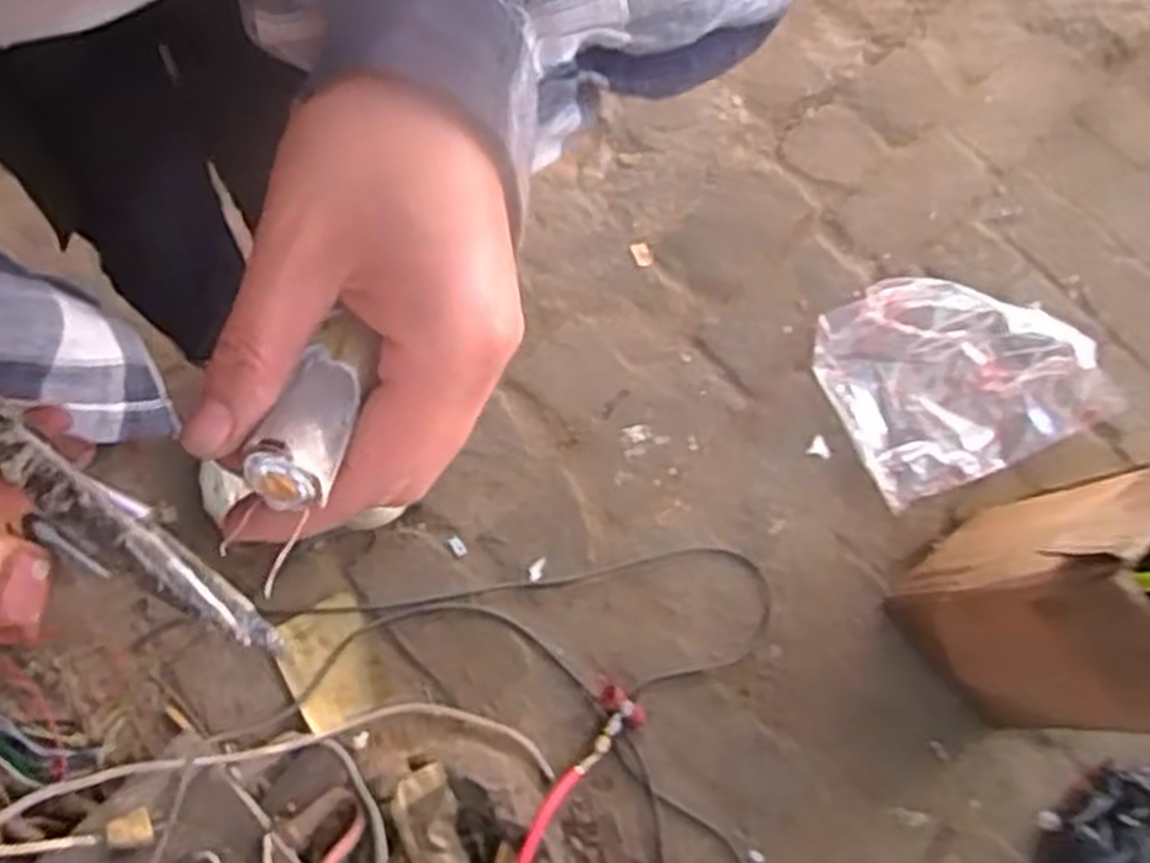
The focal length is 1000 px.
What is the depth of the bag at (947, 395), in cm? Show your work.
Endpoints: (856, 456), (1093, 341)
Real size: about 33.1 cm
Apparent size = sqrt((1093 - 856)^2 + (456 - 341)^2) = 263 px
Distance = focal length * real size / apparent size = 1000 * 33.1 / 263 = 125.9 cm
